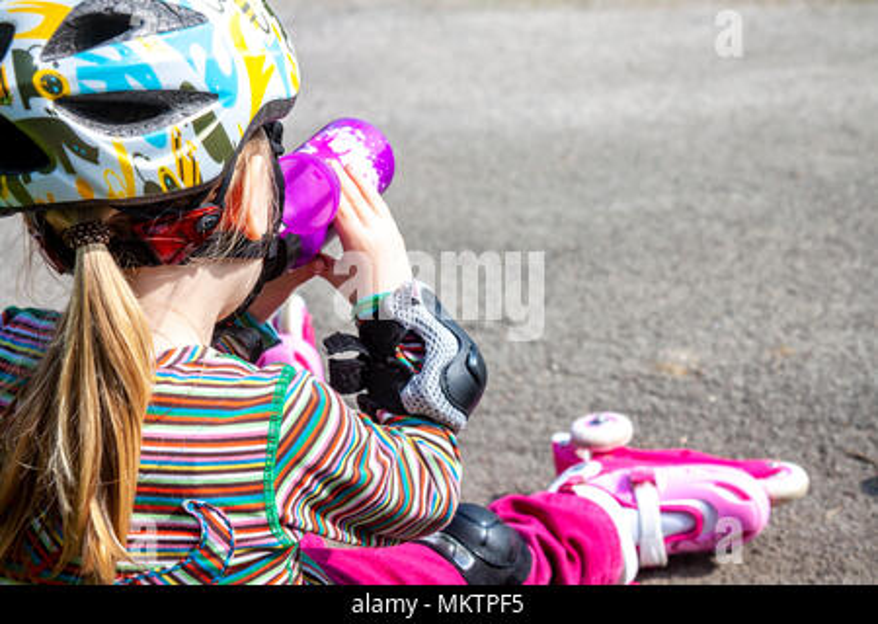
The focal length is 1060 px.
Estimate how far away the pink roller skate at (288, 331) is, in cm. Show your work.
Endpoints: (296, 293), (296, 368)
Actual span ≈ 19.3 cm
Span in pixels = 368 − 293 = 75 px
Distance = focal length × actual span / span in pixels = 1060 × 19.3 / 75 = 272.8 cm
